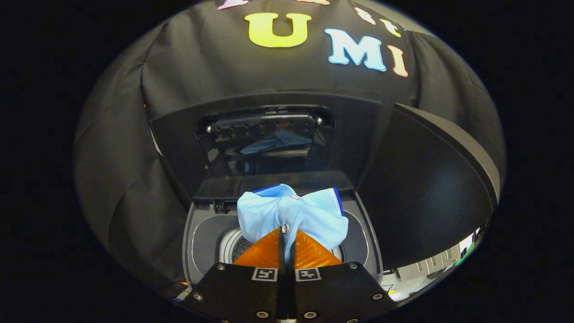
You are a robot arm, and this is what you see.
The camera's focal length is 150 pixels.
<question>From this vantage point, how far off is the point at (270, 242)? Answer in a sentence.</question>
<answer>The camera is separated from the point at (270, 242) by 10.6 centimeters.</answer>
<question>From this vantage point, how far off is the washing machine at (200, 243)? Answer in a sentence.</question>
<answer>The camera is separated from the washing machine at (200, 243) by 21.8 centimeters.</answer>
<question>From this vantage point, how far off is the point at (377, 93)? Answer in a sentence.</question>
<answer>The camera is separated from the point at (377, 93) by 66.6 centimeters.</answer>
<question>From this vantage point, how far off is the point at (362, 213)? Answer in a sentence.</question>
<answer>The camera is separated from the point at (362, 213) by 26.9 centimeters.</answer>
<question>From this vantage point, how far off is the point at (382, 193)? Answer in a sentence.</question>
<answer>The camera is separated from the point at (382, 193) by 31.4 centimeters.</answer>
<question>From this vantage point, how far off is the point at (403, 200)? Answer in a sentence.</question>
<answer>The camera is separated from the point at (403, 200) by 23.3 centimeters.</answer>
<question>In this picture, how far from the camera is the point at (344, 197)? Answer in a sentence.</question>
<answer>The camera sees the point at (344, 197) at a depth of 30.4 centimeters.</answer>
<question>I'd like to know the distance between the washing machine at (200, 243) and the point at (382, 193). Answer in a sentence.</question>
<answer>Taking depth into account, the washing machine at (200, 243) and the point at (382, 193) are 44.1 centimeters apart.</answer>
